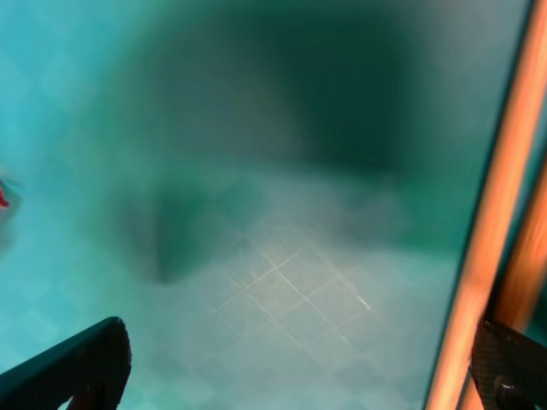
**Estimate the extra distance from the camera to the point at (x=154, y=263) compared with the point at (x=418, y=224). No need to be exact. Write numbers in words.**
Two centimetres

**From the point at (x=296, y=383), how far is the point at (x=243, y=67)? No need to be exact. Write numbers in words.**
Ten centimetres

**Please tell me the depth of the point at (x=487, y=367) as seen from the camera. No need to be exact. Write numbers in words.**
Eight centimetres

